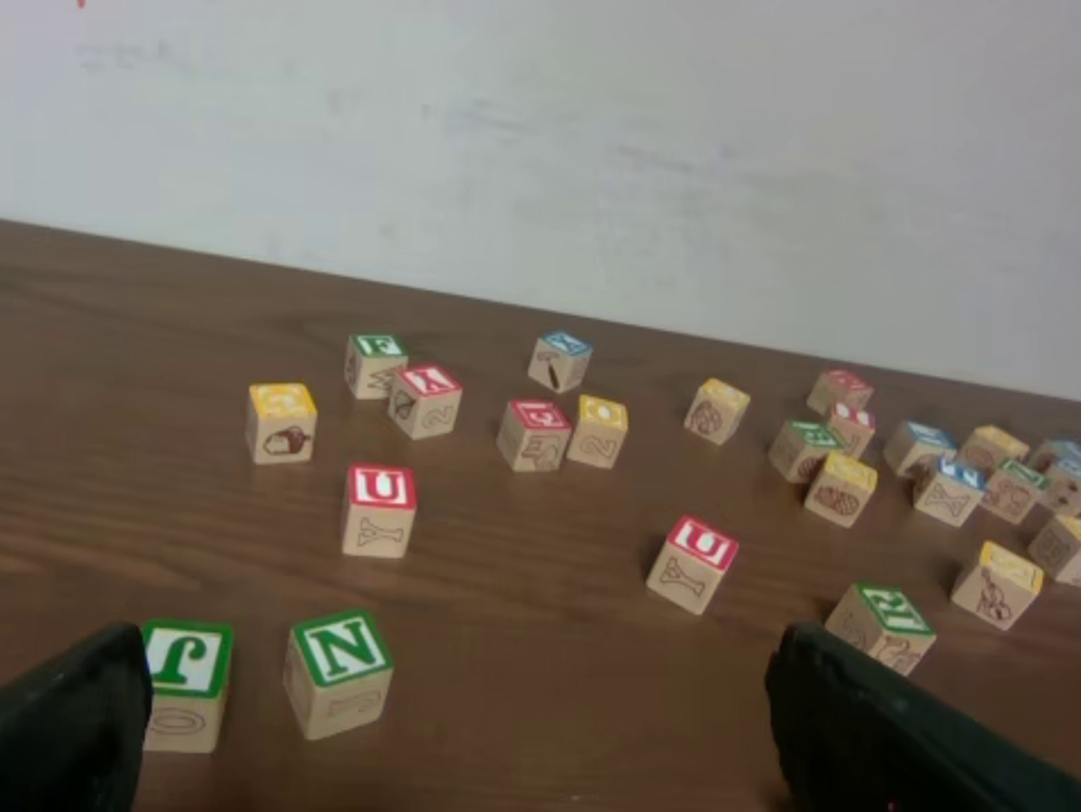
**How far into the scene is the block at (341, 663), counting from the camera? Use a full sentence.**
The block at (341, 663) has a depth from the camera of 10.0 inches.

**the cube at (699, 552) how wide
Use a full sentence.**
The true width of the cube at (699, 552) is 1.1 inches.

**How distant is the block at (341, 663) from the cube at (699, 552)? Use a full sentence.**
The actual distance between the cube at (699, 552) and the block at (341, 663) is close to 7.3 inches.

